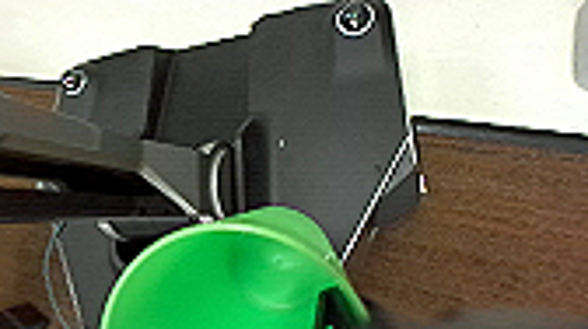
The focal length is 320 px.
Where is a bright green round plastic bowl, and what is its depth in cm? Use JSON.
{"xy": [222, 285], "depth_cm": 17.5}
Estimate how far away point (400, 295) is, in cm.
64.5
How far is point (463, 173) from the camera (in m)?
0.65
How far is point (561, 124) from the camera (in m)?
0.61
